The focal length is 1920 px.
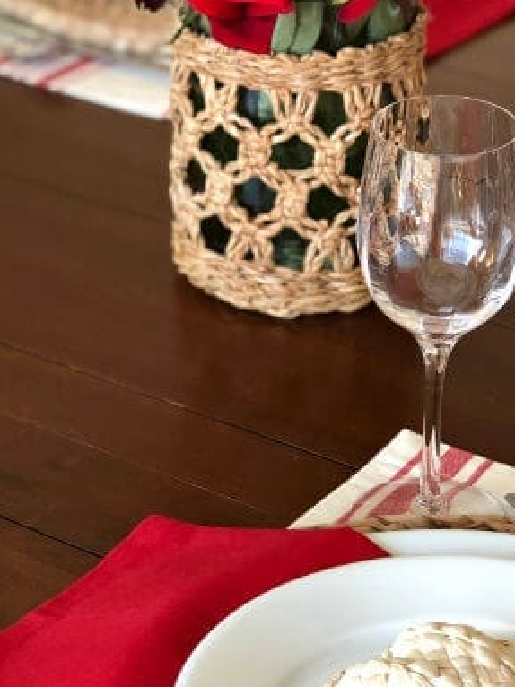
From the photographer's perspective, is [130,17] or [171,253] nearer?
[171,253]

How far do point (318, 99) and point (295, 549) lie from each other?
306mm

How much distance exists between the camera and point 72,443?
0.99 meters

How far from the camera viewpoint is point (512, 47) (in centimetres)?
146

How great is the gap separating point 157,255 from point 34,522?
304 millimetres

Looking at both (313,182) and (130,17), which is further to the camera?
(130,17)

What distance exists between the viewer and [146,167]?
130cm

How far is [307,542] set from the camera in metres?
0.84

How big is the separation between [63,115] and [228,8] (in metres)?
0.39

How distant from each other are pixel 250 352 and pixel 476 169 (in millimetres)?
288

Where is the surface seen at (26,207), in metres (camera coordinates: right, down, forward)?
(-0.15, -0.09, 1.25)

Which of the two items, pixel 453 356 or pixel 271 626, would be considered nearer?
pixel 271 626

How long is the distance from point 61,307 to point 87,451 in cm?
17

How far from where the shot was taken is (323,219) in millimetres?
1076

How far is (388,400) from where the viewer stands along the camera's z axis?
1034mm

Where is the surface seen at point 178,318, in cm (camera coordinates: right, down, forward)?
(-5, -1, 112)

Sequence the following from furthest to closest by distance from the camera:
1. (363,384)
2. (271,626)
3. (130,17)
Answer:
(130,17), (363,384), (271,626)

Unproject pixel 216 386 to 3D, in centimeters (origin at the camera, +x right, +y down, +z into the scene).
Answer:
(-2, 2, 105)

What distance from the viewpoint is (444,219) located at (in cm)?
83

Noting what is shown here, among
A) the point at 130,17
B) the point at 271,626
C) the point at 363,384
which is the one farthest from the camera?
the point at 130,17

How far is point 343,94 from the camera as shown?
3.42ft

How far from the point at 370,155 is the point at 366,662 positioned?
0.82ft

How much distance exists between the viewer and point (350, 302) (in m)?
1.11
